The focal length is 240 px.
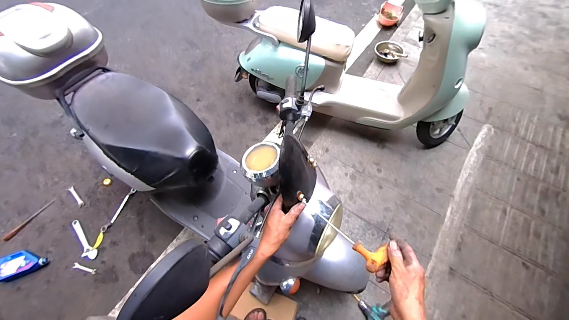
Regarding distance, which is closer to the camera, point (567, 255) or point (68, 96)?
point (68, 96)

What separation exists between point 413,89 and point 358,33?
1.291 m

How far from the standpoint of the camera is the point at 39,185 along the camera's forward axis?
154.1cm

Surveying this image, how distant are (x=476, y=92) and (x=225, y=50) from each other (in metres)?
2.201

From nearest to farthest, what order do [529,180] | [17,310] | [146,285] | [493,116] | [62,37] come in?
[146,285] < [62,37] < [17,310] < [529,180] < [493,116]

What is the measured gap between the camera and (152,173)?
0.909m

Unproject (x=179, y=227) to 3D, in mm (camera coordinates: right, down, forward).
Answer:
(-648, 419, 1514)

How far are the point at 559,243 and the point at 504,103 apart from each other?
3.371 ft

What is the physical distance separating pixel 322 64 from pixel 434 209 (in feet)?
3.779

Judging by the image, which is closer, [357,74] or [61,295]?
[61,295]

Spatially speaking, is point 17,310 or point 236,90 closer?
point 17,310

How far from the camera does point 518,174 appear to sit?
65.44 inches

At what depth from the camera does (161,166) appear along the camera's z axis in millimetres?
897

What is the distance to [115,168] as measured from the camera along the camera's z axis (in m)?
1.031

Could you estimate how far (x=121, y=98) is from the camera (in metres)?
0.928

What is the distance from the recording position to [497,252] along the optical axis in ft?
4.676

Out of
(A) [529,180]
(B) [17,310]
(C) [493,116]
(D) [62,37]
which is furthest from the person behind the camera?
(C) [493,116]

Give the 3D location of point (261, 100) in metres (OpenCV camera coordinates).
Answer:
(-0.193, -0.491, 2.025)

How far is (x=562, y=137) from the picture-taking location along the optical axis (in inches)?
70.26

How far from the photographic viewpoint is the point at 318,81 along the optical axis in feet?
5.010

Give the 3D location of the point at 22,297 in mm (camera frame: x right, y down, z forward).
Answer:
(-1335, 698, 1247)

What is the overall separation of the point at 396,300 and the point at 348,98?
54.78 inches

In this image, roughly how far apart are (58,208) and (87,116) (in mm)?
965
